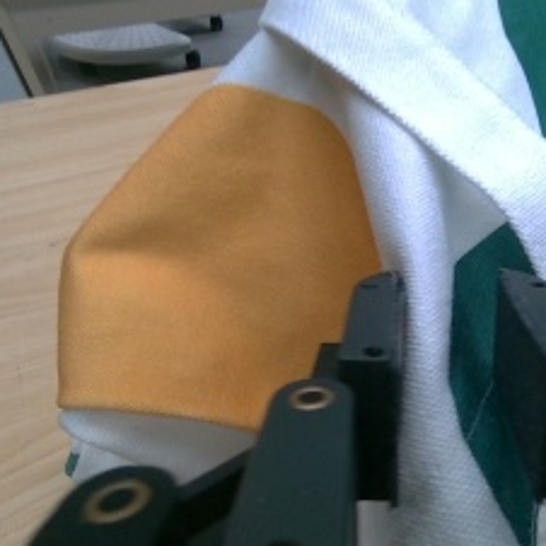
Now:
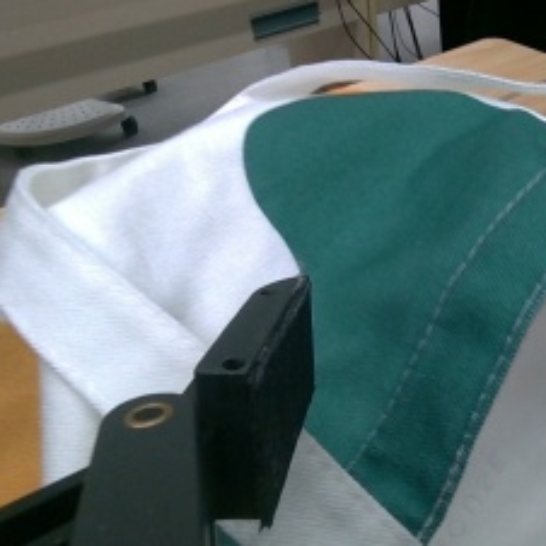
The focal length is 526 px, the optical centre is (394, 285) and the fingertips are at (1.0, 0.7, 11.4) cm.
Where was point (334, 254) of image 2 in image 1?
out of view
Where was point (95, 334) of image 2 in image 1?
[418, 84]
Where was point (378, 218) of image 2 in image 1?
out of view
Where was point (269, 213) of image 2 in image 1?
[515, 47]
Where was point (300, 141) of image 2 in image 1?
out of view
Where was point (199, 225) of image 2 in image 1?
[461, 37]
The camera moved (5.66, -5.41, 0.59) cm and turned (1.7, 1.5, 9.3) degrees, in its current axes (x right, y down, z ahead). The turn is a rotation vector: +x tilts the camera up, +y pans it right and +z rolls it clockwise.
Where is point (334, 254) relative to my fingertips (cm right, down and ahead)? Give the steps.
Match in image 1: out of view, so can't triangulate
Depth by eye ≈ 15.8 cm
Right of the camera = (x - centre x) · depth / focal length = (334 - 394) · 15.8 / 526 = -1.8 cm
Down from the camera = (y - centre y) · depth / focal length = (254 - 285) · 15.8 / 526 = -0.9 cm
From the fingertips = (right, down, depth) - fingertips = (-1.8, -0.9, 15.8) - (1.0, 0.7, 11.4) = (-2.8, -1.6, 4.4) cm
Between the fingers? no
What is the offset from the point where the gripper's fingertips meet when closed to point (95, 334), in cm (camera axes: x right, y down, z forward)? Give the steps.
Match in image 1: (418, 84)
Lens distortion: small
Without the rotation = (418, 84) rotated by (-1.7, -1.5, -9.3) degrees = (373, 102)
Disparity in x = 373 - 95 = 278 px
Pixels from centre = 373 - 394 = -21 px
Depth = (focal length · move right - pixels from centre · move ahead) / disparity = (526 · 5.66 - (-21) · 0.59) / 278 = (2977.16 - (-12.39)) / 278 = 2989.55 / 278 = 10.8 cm
Right of the camera = (x - centre x) · depth / focal length = (95 - 394) · 10.8 / 526 = -6.1 cm
Down from the camera = (y - centre y) · depth / focal length = (334 - 285) · 10.8 / 526 = 1.0 cm
From the fingertips = (right, down, depth) - fingertips = (-6.1, 1.0, 10.8) - (1.0, 0.7, 11.4) = (-7.1, 0.3, -0.6) cm
Between the fingers? no
